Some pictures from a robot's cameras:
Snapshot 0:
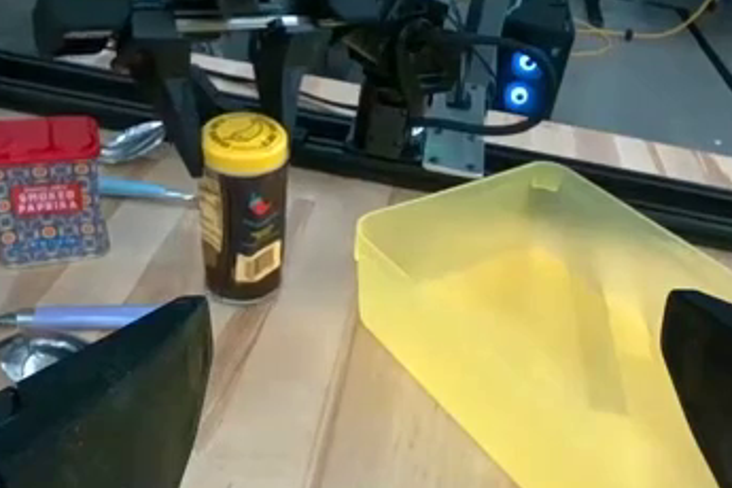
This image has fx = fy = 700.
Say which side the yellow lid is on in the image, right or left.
Left

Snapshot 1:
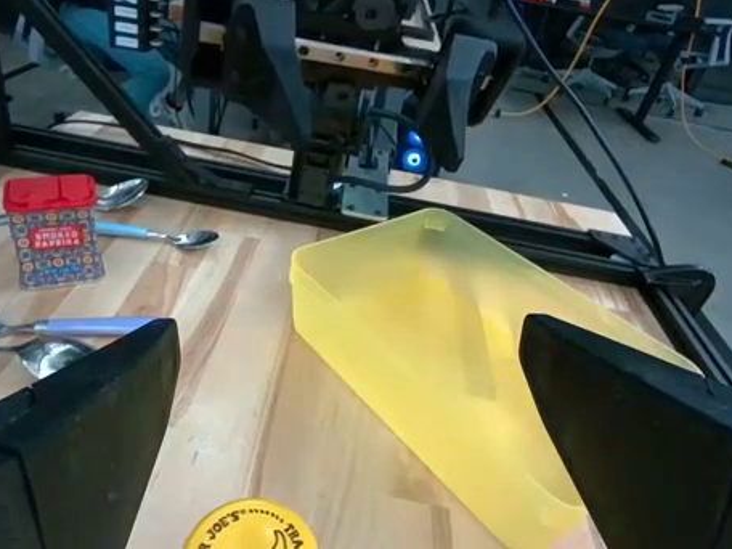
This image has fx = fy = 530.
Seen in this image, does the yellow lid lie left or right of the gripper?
Left

